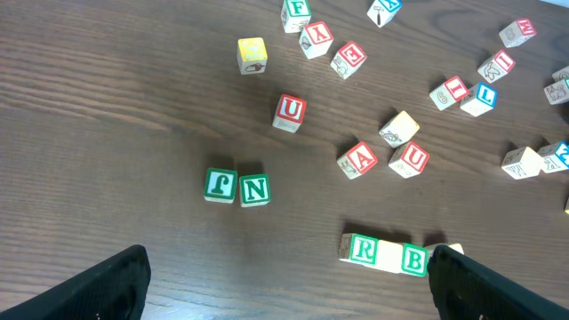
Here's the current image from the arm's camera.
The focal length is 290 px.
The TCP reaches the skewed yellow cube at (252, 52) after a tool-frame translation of 0.040 m left, 0.037 m up and 0.289 m forward.
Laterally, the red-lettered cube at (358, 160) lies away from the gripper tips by 0.083 m right.
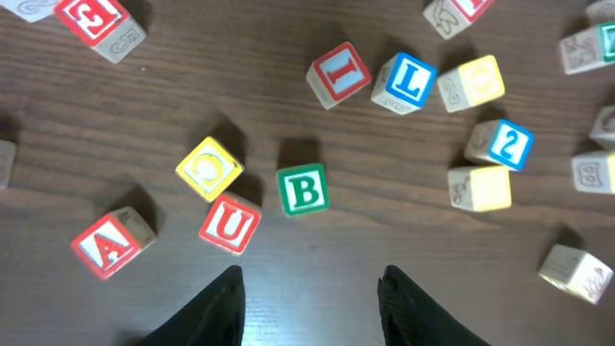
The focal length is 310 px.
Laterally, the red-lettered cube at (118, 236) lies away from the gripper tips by 0.114 m left.
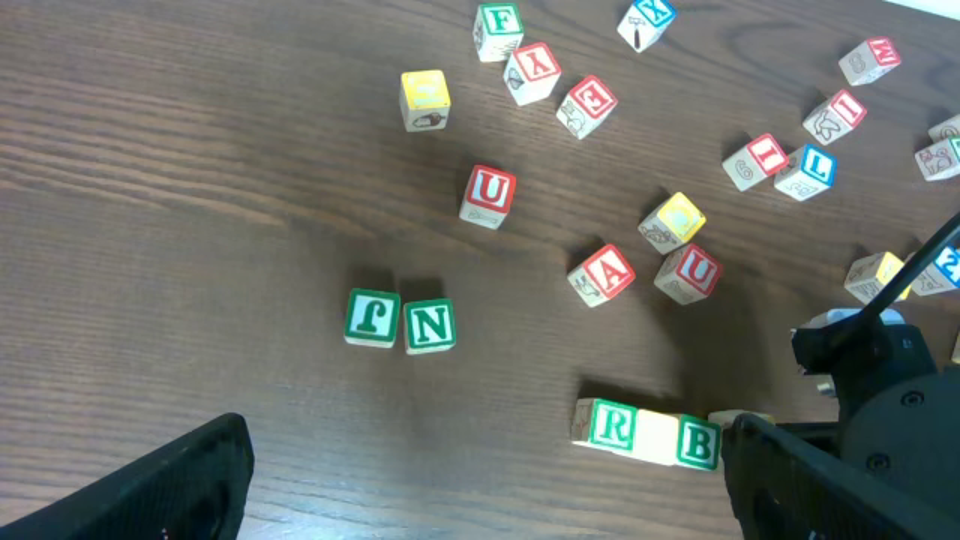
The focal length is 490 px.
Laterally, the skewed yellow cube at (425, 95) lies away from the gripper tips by 0.041 m left.
